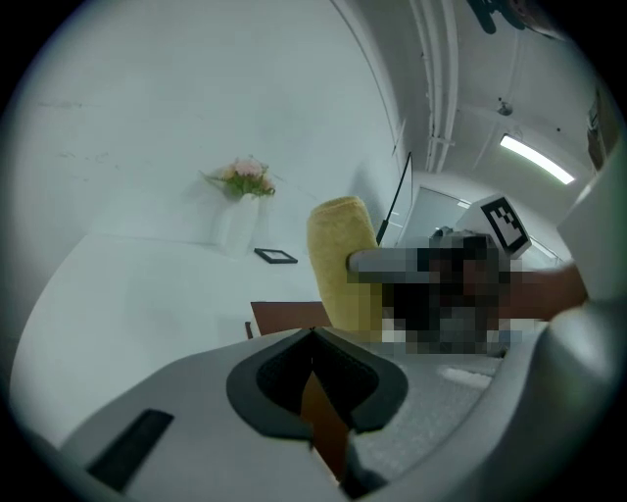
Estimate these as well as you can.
Can you tell how far point 336,219 is from the camera? 15.2 cm.
I need the depth offset of point 349,194 relative to point 373,256, please. 89.9 cm.
Along the optical axis, what's the offset from point 322,181 to point 414,219? 172.4 cm.
How much farther from the camera is point 258,193 than point 239,169? 6.2 cm.
Could you work out the distance between point 239,169 and point 373,256? 40.2 cm.
